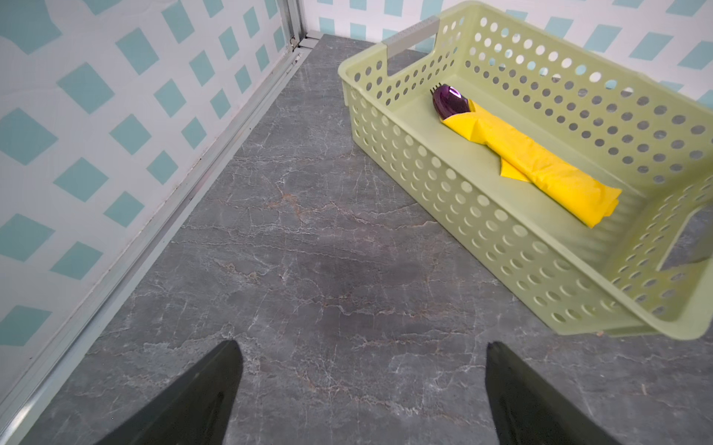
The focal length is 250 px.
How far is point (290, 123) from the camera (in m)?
0.32
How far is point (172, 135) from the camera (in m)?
0.30
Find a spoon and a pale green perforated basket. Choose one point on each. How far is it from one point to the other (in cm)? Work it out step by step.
Spoon: pixel (449, 101), depth: about 29.9 cm
Pale green perforated basket: pixel (385, 154), depth: about 25.4 cm
Offset across the image: about 10.7 cm
Depth offset = 29.9 - 25.4 = 4.5 cm
Distance = sqrt(offset across the image^2 + depth offset^2) = sqrt(10.7^2 + 4.5^2) = 11.6 cm
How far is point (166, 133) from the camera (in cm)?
29.7
